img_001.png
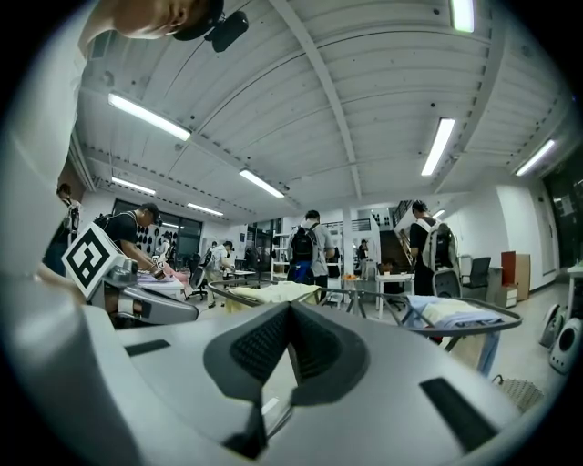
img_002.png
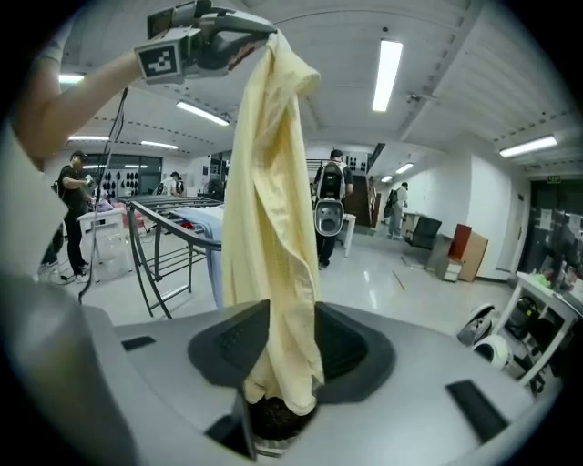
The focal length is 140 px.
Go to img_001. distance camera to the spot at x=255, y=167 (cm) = 262
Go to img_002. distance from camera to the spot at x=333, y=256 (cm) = 246
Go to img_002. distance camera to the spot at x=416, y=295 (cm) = 131
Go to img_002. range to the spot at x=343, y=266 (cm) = 208
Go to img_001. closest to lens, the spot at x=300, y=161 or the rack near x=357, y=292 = rack near x=357, y=292
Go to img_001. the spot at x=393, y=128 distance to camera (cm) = 143
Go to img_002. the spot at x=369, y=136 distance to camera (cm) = 261
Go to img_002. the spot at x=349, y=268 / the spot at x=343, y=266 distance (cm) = 10
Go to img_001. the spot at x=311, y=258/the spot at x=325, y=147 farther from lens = spot at x=325, y=147
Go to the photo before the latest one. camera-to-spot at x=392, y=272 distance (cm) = 262
